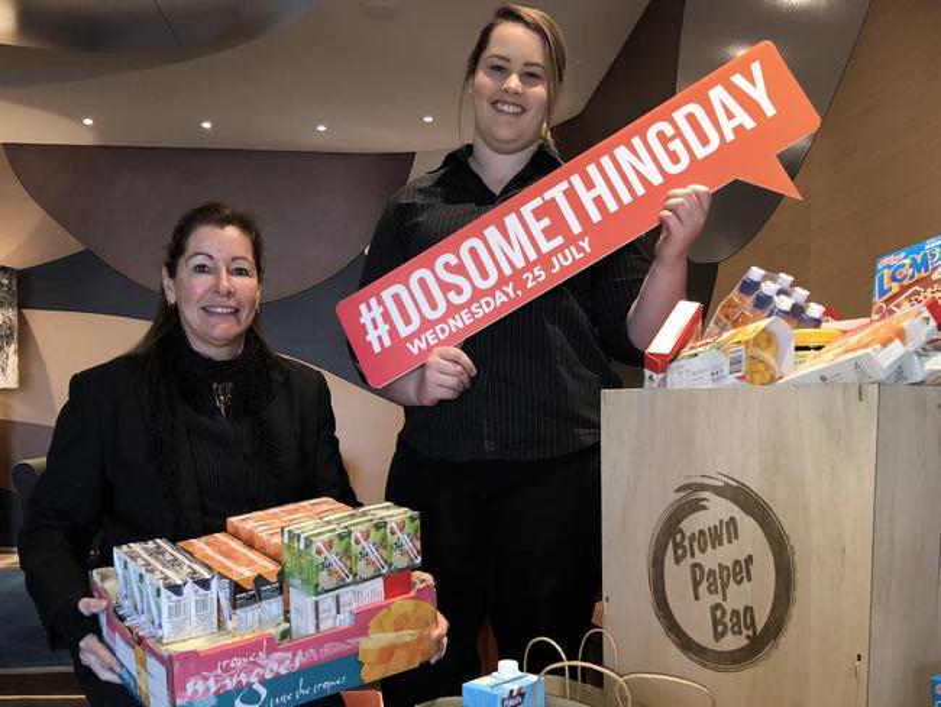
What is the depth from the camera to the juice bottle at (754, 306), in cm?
103.4
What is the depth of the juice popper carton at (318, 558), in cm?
94.0
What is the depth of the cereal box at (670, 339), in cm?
103.6
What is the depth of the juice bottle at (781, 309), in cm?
100.2
